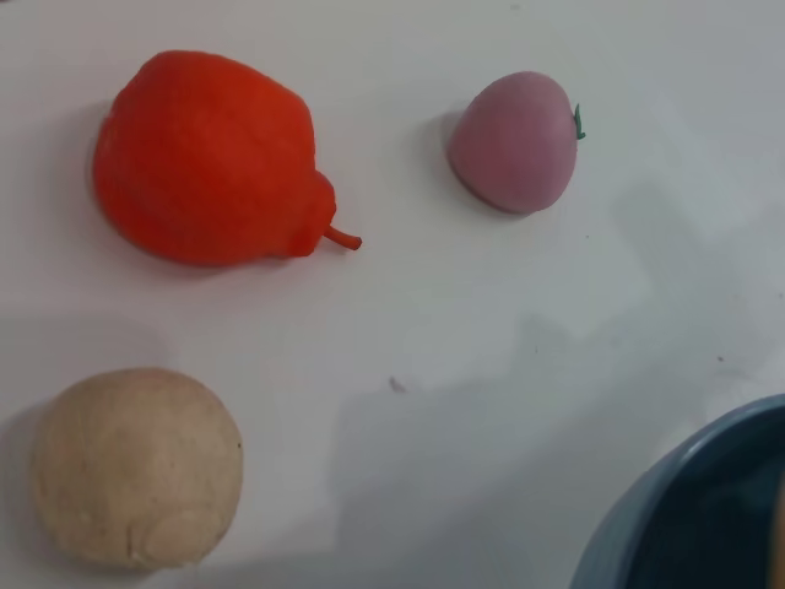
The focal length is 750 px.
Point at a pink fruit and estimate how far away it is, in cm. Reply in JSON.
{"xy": [515, 140], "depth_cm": 32.2}
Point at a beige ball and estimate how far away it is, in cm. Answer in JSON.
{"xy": [136, 466], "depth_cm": 20.2}
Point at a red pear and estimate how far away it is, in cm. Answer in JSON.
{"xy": [210, 161], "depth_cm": 24.1}
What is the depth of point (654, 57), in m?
0.464
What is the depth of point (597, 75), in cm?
43.4
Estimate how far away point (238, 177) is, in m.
0.246
